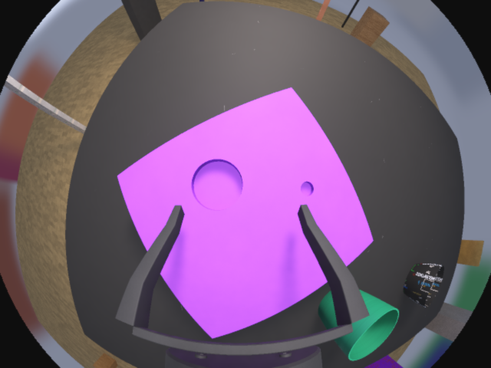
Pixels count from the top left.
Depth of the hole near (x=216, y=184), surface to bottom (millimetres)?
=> 9 mm
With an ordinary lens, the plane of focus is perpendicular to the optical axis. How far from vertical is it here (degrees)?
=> 82 degrees
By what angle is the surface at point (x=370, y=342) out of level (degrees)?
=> 89 degrees
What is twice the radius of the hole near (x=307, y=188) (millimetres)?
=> 14 mm
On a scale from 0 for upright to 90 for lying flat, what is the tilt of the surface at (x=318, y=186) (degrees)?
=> 90 degrees
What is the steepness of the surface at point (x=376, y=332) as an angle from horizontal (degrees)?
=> 89 degrees
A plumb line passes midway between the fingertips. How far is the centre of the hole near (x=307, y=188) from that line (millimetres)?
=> 65 mm
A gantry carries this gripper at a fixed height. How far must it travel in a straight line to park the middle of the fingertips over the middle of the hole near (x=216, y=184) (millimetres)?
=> 30 mm
